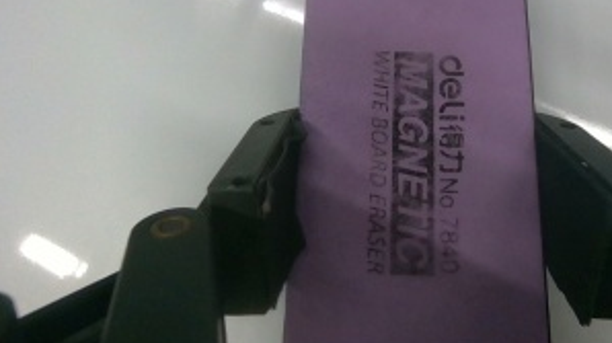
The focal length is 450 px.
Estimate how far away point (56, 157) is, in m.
0.128
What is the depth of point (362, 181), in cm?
8.3
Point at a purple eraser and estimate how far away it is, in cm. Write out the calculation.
Pixel: (417, 288)
Opposite edges: (304, 148), (532, 148)
Apparent size = 532 - 304 = 228 px
Actual size: about 4.3 cm
Distance from the camera = focal length * actual size / apparent size = 450 * 4.3 / 228 = 8.5 cm
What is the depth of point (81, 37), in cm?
13.6
